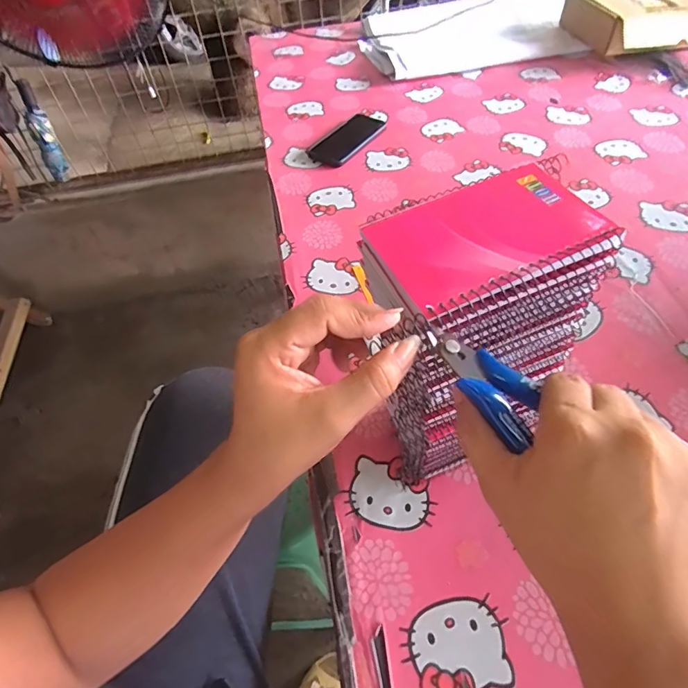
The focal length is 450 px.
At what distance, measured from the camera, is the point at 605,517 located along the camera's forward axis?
0.541ft

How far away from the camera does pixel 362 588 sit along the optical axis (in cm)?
41.0

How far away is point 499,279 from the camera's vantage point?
0.246 m

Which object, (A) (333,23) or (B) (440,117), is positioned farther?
(A) (333,23)

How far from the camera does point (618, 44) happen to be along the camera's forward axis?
956mm

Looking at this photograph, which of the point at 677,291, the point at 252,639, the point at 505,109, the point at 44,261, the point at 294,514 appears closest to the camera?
the point at 252,639

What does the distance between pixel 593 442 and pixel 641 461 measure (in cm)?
1.7

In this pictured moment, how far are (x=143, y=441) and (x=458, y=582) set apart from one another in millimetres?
308

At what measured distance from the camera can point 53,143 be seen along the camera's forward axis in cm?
132.3

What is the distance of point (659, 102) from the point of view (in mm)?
888

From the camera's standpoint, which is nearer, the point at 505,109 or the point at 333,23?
the point at 505,109

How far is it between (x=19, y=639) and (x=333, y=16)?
1495 mm

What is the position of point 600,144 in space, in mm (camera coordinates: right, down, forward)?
(460, -358, 813)

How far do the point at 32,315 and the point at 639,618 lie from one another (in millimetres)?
2031

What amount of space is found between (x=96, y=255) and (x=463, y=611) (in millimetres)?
1684

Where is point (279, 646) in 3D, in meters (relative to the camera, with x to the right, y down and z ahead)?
(-0.162, 0.763, 1.141)

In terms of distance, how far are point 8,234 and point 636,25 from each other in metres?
1.828

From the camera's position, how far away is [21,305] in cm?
158.5

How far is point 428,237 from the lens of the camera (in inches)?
10.59

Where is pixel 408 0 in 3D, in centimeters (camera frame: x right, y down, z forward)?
(18.9, -100.2, 132.0)

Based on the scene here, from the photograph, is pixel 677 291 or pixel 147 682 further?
pixel 677 291

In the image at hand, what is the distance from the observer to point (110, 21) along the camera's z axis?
3.854 ft

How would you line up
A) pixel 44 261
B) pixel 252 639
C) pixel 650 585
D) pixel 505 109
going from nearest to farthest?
pixel 650 585 → pixel 252 639 → pixel 505 109 → pixel 44 261
